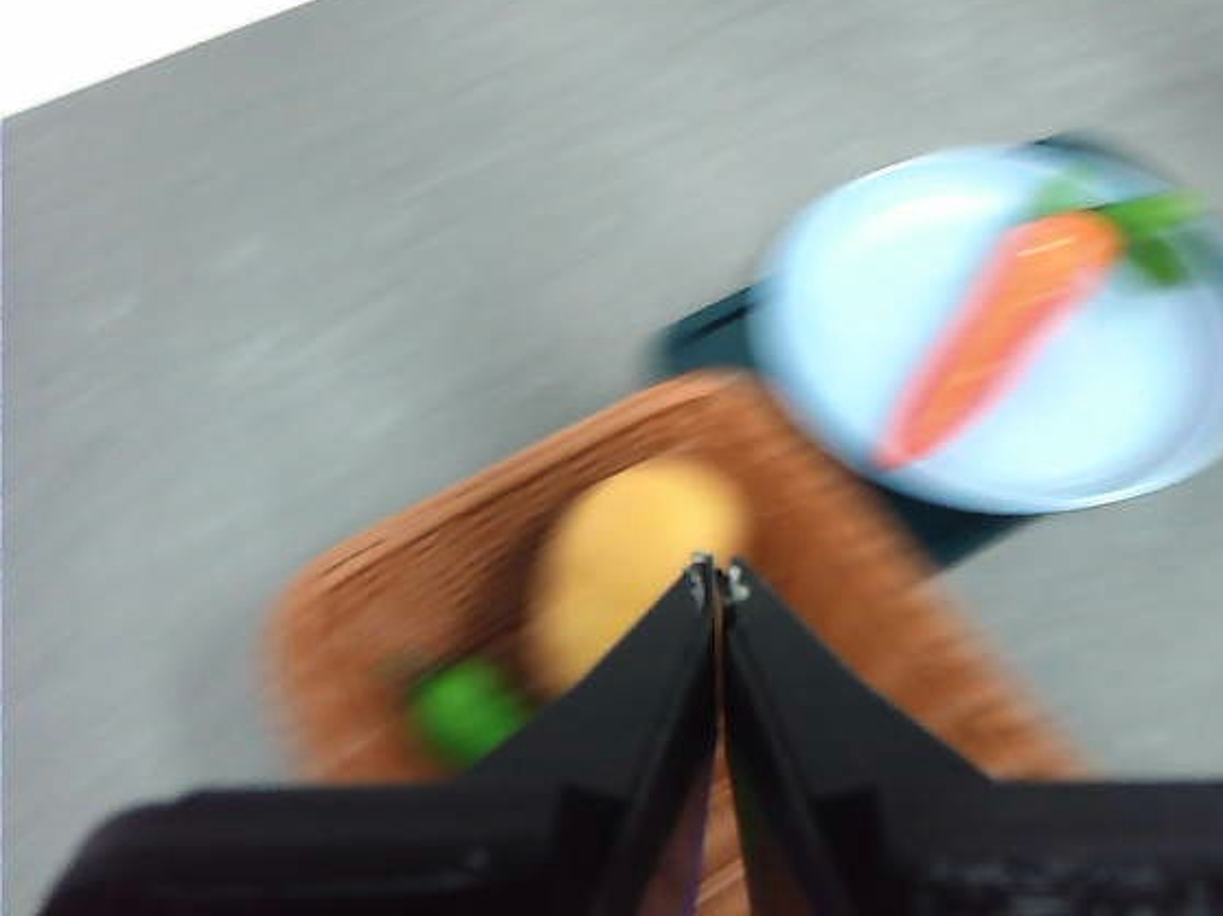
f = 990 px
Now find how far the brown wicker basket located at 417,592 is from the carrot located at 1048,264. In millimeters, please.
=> ~319 mm
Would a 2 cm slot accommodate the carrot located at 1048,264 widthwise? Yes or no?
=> no
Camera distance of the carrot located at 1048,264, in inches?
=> ~18.7 in
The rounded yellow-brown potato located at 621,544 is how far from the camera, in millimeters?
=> ~331 mm
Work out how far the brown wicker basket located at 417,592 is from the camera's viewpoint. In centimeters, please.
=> ~36.3 cm
